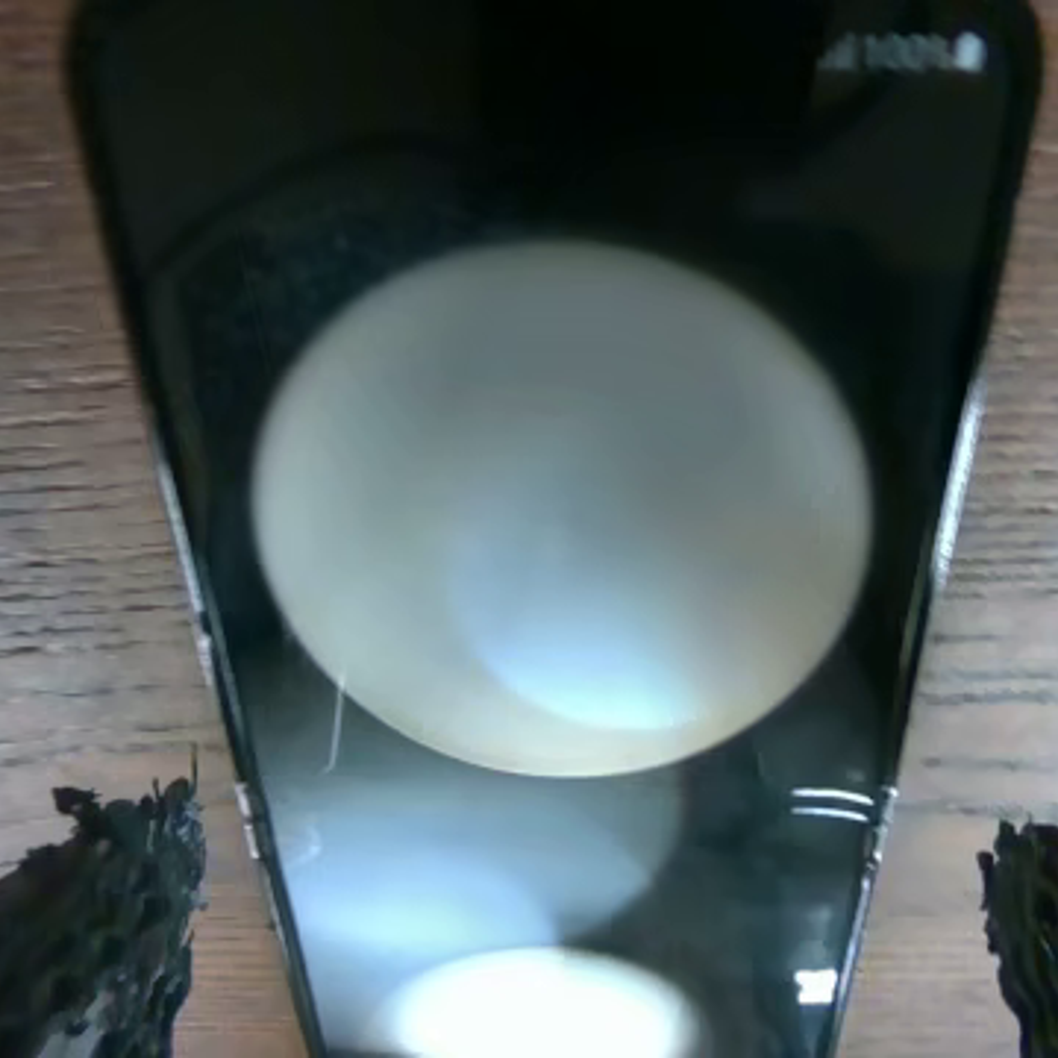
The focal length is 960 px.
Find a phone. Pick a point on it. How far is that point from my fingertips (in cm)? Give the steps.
Where the fingertips would meet: pixel (603, 868), depth ≈ 9.5 cm
Phone: pixel (556, 254), depth ≈ 8.1 cm
Ahead = object depth - fingertip depth = 8.1 - 9.5 = -1.4 cm
Right of the fingertips ≈ -0.4 cm
Down from the fingertips ≈ -5.7 cm
Straight-line distance = √(ahead² + right² + down²) = √((-1.4)² + (-0.4)² + (-5.7)²) = 5.9 cm
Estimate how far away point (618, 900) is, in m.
0.117
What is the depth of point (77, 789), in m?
0.115
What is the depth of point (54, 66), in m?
0.077
